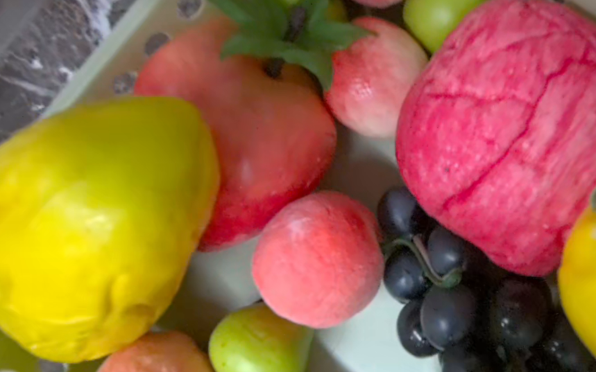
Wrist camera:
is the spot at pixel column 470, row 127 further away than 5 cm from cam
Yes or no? yes
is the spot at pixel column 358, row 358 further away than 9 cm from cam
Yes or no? yes
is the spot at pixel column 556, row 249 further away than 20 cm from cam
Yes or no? no
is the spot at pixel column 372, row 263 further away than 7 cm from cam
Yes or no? yes
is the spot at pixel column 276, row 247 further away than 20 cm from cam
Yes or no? no
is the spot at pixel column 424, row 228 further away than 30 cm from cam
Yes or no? no
